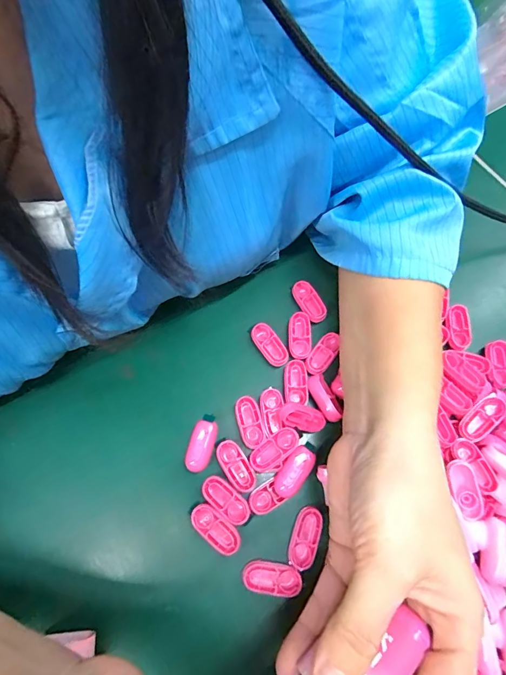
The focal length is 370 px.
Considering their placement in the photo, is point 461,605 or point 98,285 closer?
point 461,605

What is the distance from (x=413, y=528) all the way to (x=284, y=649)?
85 mm

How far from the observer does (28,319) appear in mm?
216

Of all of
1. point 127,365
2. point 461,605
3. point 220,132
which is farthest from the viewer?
point 127,365

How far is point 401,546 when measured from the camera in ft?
0.474

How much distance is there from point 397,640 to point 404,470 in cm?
6.9

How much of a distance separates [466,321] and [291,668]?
0.238 metres

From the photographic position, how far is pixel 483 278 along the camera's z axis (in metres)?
0.313

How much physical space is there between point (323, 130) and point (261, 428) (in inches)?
7.06

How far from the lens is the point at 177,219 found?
0.194 m

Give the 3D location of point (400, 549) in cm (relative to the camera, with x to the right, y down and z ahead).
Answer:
(5.7, 8.2, 14.4)

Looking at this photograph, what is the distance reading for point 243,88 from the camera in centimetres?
17.6

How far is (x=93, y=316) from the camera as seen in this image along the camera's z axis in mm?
208

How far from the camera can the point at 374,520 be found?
151 millimetres

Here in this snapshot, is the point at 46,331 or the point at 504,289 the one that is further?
the point at 504,289

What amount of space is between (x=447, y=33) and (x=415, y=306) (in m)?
0.163

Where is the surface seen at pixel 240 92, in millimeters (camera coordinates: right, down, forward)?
(-6, -116, 176)

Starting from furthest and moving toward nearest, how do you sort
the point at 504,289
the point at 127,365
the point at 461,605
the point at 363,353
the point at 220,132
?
1. the point at 504,289
2. the point at 127,365
3. the point at 363,353
4. the point at 220,132
5. the point at 461,605

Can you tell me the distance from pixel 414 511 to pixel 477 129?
24.3cm

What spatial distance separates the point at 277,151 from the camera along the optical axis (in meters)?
0.202

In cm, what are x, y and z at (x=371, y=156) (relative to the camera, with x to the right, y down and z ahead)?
(7.1, -10.9, 22.4)

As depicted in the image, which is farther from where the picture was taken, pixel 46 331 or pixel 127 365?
pixel 127 365

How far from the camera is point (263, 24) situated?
0.527 feet
